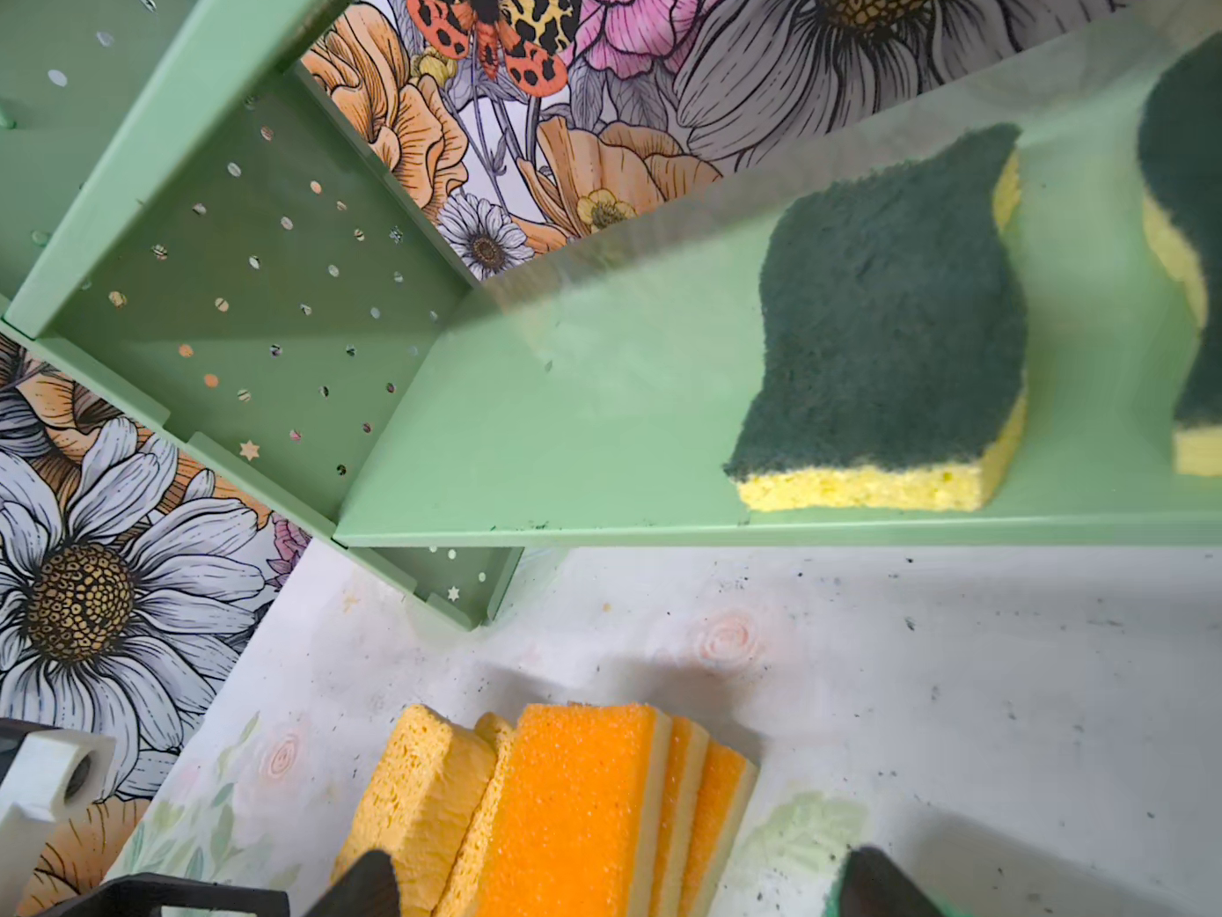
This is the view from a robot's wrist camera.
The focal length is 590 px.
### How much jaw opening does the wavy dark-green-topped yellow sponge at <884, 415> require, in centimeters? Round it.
approximately 7 cm

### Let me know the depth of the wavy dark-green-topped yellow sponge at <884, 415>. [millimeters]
approximately 142 mm

